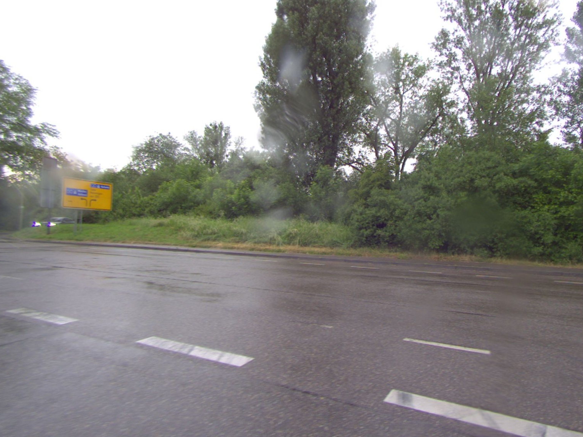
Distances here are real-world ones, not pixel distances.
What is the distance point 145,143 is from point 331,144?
36.6 m

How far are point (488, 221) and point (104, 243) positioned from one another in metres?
19.1

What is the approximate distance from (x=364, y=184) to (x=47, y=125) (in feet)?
125

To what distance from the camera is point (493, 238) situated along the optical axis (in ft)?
45.2

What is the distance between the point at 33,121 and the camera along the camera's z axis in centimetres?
4000

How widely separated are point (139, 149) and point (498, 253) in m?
54.3

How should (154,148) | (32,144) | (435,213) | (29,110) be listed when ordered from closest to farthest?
(435,213) → (32,144) → (29,110) → (154,148)

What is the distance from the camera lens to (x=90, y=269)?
10.4 meters

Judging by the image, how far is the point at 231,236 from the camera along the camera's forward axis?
2007 cm

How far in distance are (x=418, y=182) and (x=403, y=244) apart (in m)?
2.78

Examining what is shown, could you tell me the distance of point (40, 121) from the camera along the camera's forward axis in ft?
136

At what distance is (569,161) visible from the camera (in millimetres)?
13900

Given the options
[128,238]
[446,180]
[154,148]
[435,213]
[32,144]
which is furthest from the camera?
[154,148]

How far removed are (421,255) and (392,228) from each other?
181 cm

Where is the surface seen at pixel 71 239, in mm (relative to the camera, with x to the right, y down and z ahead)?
(-12479, 1142, 22634)

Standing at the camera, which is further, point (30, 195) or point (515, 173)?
point (30, 195)

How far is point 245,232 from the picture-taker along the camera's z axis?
19921mm

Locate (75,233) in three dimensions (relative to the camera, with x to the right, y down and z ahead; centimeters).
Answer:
(-1367, 95, 2520)

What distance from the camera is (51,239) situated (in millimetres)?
23559

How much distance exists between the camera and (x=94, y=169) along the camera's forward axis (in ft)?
118

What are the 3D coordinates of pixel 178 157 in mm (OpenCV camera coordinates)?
(-15171, -7974, 52500)

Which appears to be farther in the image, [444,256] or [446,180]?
[446,180]
